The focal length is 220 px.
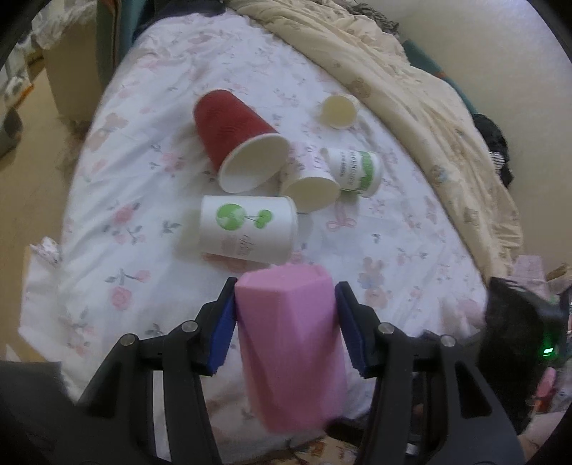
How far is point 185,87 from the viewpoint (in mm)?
265

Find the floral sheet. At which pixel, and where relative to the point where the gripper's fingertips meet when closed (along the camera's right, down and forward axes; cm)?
(393,229), offset (18.6, -3.6, 22.3)

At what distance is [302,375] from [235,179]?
7.71 inches

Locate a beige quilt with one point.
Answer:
[411,89]

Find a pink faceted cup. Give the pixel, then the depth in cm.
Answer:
[291, 343], 8.9 cm

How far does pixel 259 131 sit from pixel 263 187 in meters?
0.086

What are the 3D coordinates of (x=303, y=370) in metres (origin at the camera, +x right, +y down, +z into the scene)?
(0.007, 0.064, 0.086)

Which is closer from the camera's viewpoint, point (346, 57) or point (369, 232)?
point (369, 232)

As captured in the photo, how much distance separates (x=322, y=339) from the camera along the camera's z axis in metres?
0.094

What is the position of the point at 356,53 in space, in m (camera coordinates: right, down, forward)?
(0.189, -0.484, 0.440)

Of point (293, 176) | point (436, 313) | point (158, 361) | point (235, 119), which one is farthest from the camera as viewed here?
point (436, 313)

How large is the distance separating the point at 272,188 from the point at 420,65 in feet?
4.677

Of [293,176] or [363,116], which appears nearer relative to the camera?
[293,176]

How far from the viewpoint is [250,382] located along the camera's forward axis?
9.0 cm

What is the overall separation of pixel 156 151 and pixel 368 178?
278 mm

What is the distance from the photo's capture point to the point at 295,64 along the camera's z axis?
42.9 cm

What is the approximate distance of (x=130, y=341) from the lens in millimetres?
62

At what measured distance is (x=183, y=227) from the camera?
0.680 ft

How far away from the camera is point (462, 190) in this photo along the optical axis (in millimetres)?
438

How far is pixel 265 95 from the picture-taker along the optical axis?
0.342m
